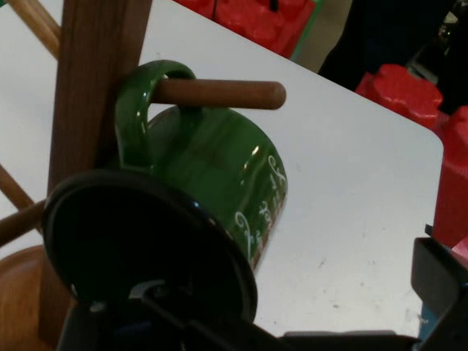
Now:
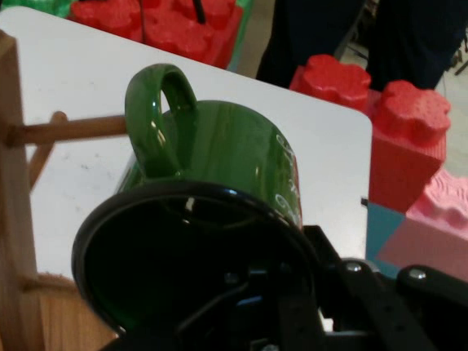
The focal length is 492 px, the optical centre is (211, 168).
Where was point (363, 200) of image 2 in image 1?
[427, 228]
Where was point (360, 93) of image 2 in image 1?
[430, 112]
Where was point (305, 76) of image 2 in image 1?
[374, 83]
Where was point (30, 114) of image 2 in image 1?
hidden
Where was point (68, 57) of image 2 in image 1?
hidden
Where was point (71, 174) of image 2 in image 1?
hidden
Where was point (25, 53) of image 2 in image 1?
hidden
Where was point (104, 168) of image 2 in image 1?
hidden
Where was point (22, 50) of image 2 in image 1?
hidden
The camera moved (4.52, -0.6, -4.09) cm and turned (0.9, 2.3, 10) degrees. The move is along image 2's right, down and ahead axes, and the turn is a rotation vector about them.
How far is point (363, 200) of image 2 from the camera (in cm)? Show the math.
Same point in image 1: (427, 228)
Lens distortion: small
Without the rotation = (427, 228) rotated by (-0.9, -2.3, -10) degrees = (412, 199)
Shift in x = 412 − 363 = 49 px
Pixels from centre = 412 − 211 = 201 px
Depth = (focal length × move right − pixels from centre × move ahead) ÷ shift = (492 × 4.52 − 201 × (-4.09)) ÷ 49 = (2223.84 − (-822.09)) ÷ 49 = 3045.93 ÷ 49 = 62.2 cm
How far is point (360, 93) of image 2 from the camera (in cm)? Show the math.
Same point in image 1: (430, 112)
Lens distortion: small
Without the rotation = (430, 112) rotated by (-0.9, -2.3, -10) degrees = (394, 86)
Shift in x = 394 − 360 = 34 px
Pixels from centre = 394 − 211 = 183 px
Depth = (focal length × move right − pixels from centre × move ahead) ÷ shift = (492 × 4.52 − 183 × (-4.09)) ÷ 34 = (2223.84 − (-748.47)) ÷ 34 = 2972.31 ÷ 34 = 87.4 cm
